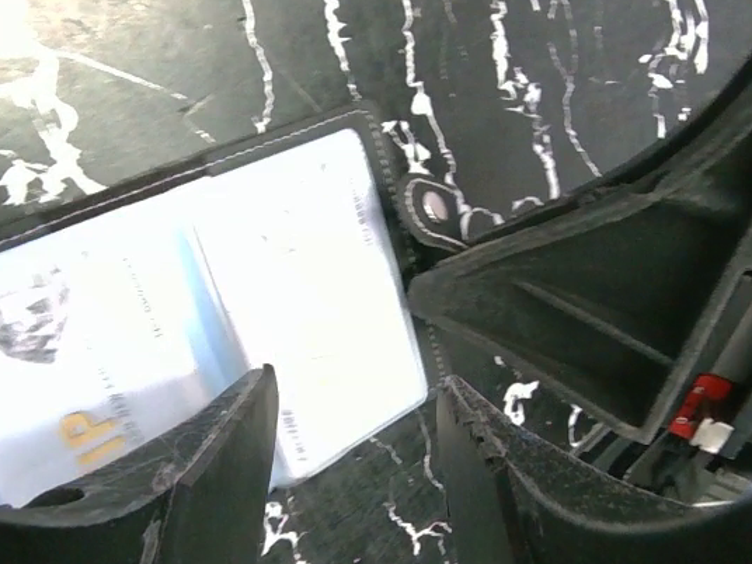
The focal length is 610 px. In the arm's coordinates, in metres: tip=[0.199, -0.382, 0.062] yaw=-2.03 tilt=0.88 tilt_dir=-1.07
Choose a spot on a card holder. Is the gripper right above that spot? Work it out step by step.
Card holder: at (90, 317)
Where the gripper would land: (288, 355)
Error right in the picture ≈ -0.052 m
Error up in the picture ≈ 0.017 m
Picture right, in the arm's axes = (cos(yaw), sin(yaw)) = (cos(-2.03), sin(-2.03)) = (-0.443, -0.896)
Picture up, in the arm's axes = (-sin(yaw), cos(yaw)) = (0.896, -0.443)
Move = error right * picture right + error up * picture up = -0.052 * (-0.443, -0.896) + 0.017 * (0.896, -0.443) = (0.038, 0.039) m
Goal = tip + move = (0.199, -0.382) + (0.038, 0.039) = (0.237, -0.343) m
Length of the move = sqrt(0.038^2 + 0.039^2) = 0.054 m
Lined up (within 0.02 m)? 0.054 >= 0.02, so no
